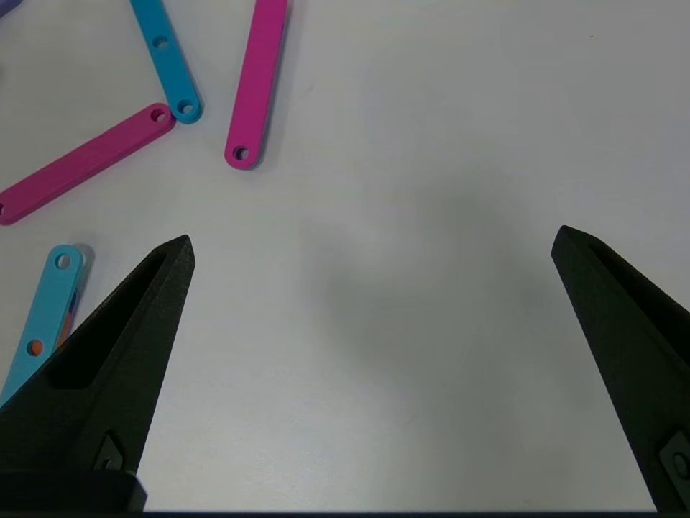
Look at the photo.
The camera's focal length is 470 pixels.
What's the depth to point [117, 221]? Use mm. Roughly 282 mm
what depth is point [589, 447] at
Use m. Roughly 0.245 m
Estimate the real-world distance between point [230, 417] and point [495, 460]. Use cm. Roughly 14.3 cm
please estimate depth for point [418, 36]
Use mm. Roughly 303 mm
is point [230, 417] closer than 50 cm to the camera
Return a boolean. True
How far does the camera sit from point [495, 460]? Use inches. Roughly 9.6 in
